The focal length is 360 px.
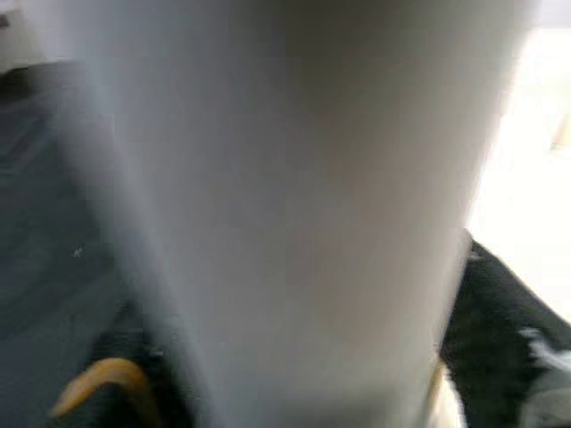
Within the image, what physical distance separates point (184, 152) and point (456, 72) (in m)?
0.034

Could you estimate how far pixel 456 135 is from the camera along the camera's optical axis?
1.78 inches

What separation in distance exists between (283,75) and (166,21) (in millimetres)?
14

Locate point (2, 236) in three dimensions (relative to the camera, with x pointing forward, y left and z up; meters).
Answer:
(0.264, 0.208, -0.019)

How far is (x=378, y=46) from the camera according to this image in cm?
3.8

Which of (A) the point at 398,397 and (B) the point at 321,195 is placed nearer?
(B) the point at 321,195

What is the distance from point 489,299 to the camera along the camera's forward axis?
0.198ft

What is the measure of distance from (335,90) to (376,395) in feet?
0.168

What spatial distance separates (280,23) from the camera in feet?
0.120

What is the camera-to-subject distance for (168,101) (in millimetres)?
43

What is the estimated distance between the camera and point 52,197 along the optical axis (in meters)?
0.301

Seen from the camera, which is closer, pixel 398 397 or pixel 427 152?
pixel 427 152

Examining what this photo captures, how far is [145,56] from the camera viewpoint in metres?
0.041

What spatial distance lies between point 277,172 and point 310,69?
1.2 centimetres

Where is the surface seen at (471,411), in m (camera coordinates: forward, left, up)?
(0.062, -0.032, -0.035)

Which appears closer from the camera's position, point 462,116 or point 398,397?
point 462,116

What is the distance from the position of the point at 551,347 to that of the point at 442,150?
0.114ft

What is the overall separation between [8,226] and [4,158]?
0.122 meters

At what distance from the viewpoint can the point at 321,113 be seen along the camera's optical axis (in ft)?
0.132

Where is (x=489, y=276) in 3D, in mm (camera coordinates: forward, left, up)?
(63, -36, -12)

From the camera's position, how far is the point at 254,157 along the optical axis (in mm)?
43
